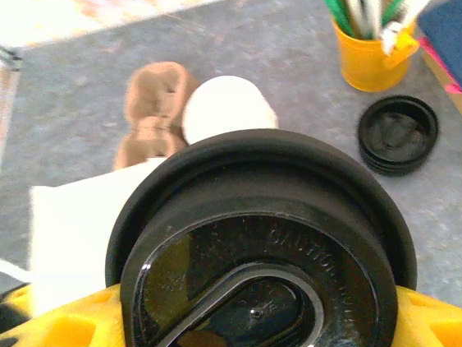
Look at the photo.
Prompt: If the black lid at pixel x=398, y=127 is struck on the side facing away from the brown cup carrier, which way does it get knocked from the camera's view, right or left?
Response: Left

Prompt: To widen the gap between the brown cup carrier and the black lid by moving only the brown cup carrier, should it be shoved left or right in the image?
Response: Left

